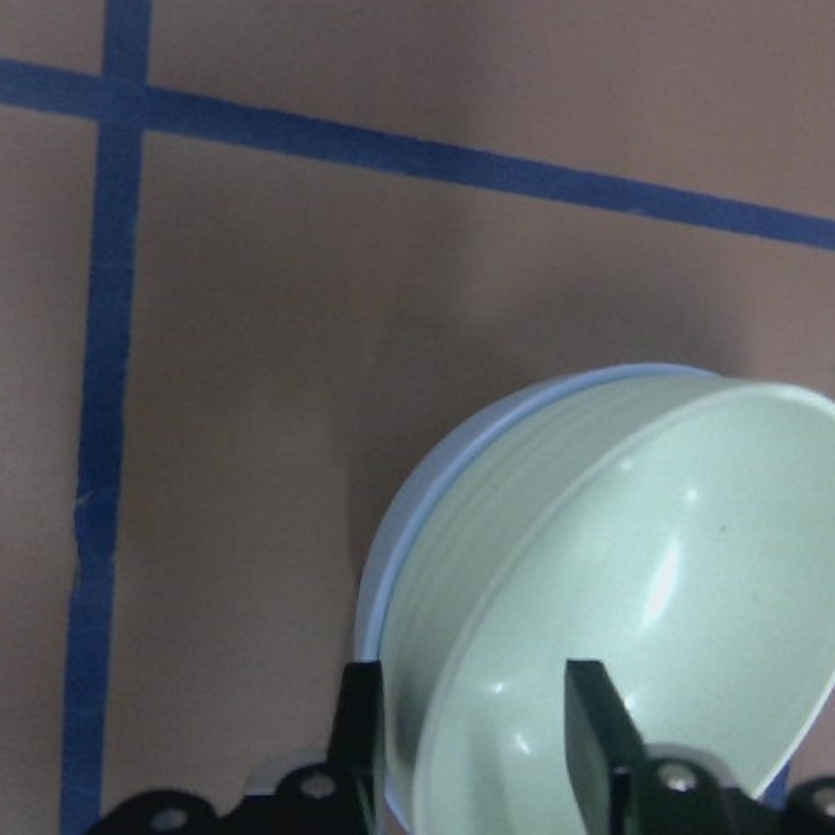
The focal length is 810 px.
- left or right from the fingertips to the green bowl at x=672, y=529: right
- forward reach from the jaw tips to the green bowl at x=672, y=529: 3 inches
